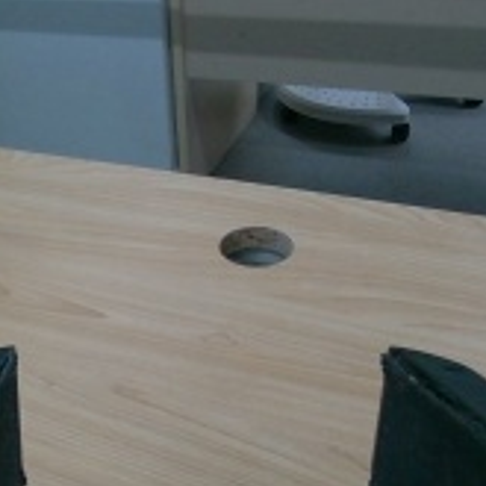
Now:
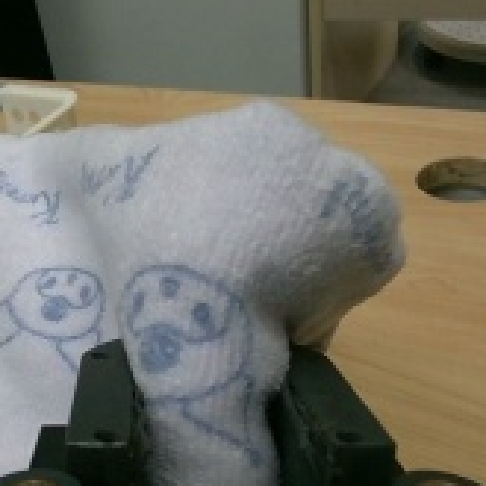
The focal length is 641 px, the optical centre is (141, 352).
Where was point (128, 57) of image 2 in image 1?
[4, 100]
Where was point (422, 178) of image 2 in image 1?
[226, 243]
